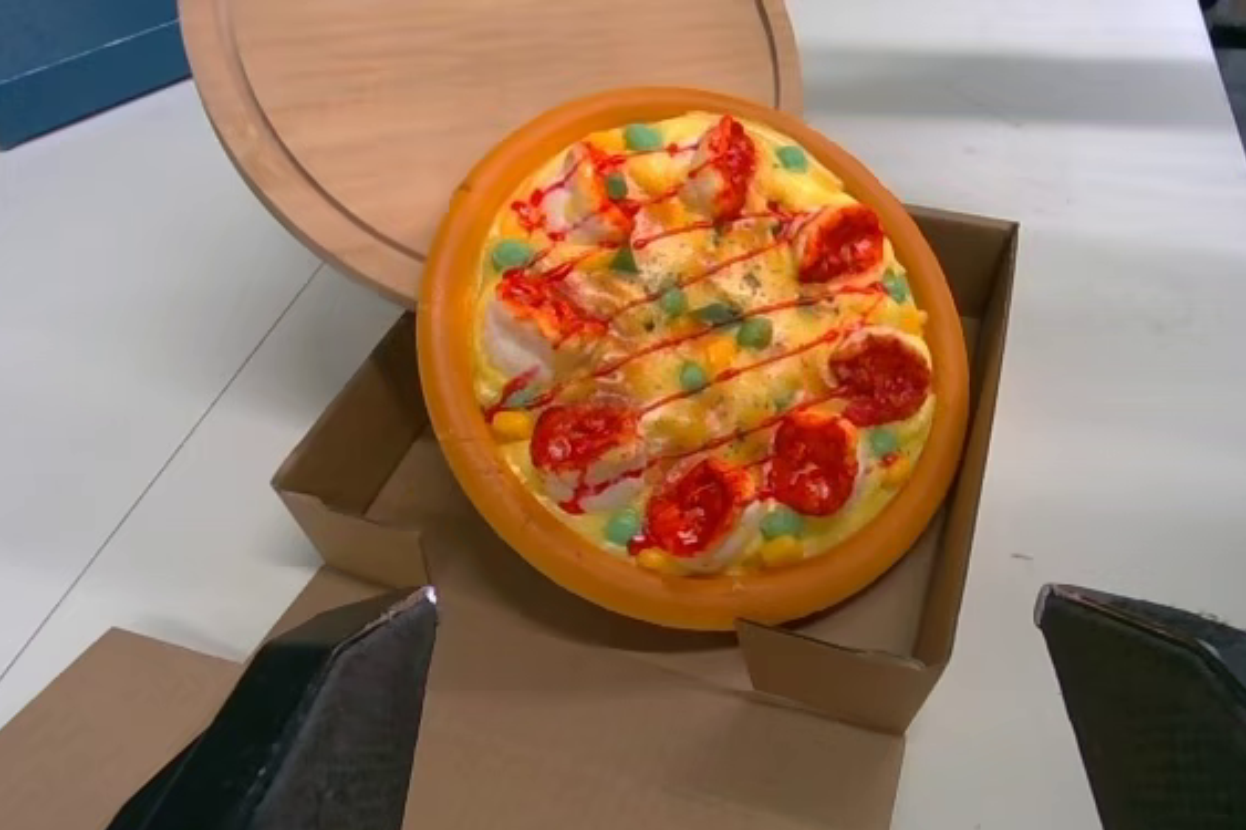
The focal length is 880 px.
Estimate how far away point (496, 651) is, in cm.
26.2
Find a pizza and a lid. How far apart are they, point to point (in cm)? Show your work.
Pizza: at (702, 364), depth ≈ 25.3 cm
Lid: at (355, 109), depth ≈ 26.9 cm
Gap in the image plane ≈ 13.4 cm
Depth gap = 26.9 - 25.3 = 1.6 cm
Total distance = √(gap in the image plane² + depth gap²) = √(13.4² + 1.6²) = 13.5 cm
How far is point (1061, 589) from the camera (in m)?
0.098
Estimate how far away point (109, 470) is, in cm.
32.4
